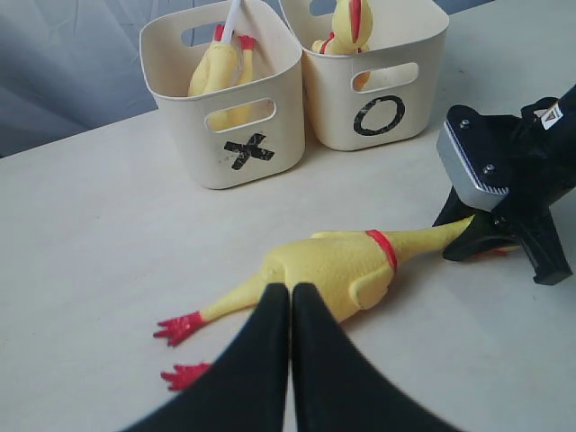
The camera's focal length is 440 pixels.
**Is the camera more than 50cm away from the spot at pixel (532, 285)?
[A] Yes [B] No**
[B] No

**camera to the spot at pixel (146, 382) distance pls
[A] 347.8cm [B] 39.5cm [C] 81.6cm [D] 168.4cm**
[B] 39.5cm

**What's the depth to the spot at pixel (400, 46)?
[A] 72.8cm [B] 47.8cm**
[B] 47.8cm

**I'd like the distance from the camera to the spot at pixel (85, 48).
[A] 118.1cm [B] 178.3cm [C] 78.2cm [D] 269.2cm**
[C] 78.2cm

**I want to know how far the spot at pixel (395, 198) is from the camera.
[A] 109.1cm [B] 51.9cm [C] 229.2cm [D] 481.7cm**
[B] 51.9cm

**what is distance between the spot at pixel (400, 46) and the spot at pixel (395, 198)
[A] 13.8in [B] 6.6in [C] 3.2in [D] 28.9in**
[B] 6.6in

